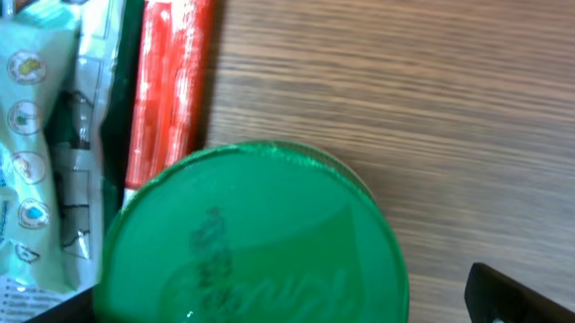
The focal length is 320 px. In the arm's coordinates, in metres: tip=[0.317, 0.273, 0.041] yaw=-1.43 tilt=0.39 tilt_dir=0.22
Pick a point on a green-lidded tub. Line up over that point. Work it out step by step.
Green-lidded tub: at (252, 254)
Where the gripper would land: (311, 278)
Error right in the picture ≈ -0.011 m
Error up in the picture ≈ 0.018 m
Picture right, in the arm's axes = (cos(yaw), sin(yaw)) = (cos(-1.43), sin(-1.43)) = (0.140, -0.990)
Picture up, in the arm's axes = (-sin(yaw), cos(yaw)) = (0.990, 0.140)
Move = error right × picture right + error up × picture up = -0.011 × (0.140, -0.990) + 0.018 × (0.990, 0.140) = (0.016, 0.013) m
Target = tip + move = (0.317, 0.273) + (0.016, 0.013) = (0.333, 0.286) m
Distance to move = √(0.016² + 0.013²) = 0.021 m
Lined up before the move (within 0.02 m)? 0.021 ≥ 0.02, so no
